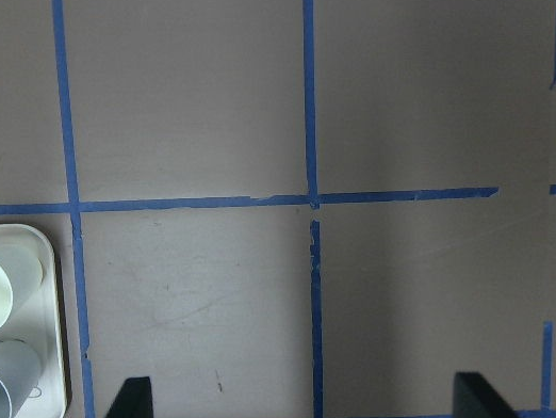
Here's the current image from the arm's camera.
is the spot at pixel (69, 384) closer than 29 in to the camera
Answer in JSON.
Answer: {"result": true}
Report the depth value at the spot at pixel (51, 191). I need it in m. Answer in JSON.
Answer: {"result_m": 0.487}
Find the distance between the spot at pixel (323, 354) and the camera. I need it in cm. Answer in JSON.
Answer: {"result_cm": 51.8}
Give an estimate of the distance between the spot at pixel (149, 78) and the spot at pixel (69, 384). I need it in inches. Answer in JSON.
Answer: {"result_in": 12.9}
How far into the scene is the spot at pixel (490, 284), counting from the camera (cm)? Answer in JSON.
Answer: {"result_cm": 51.5}
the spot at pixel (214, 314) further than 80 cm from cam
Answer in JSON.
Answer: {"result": false}
